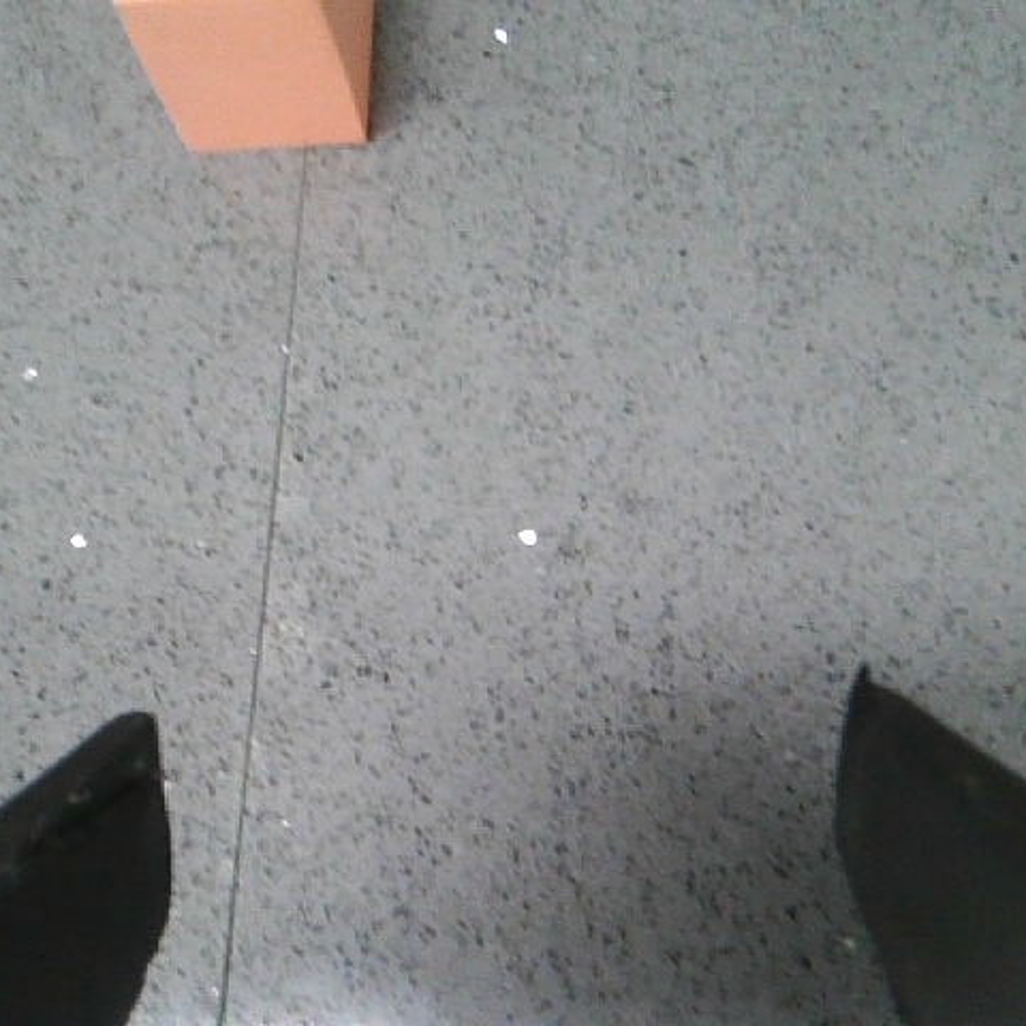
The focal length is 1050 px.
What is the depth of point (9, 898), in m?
0.081
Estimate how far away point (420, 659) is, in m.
0.281
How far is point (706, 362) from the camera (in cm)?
30.7
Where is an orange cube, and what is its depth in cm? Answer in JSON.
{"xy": [249, 73], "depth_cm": 32.0}
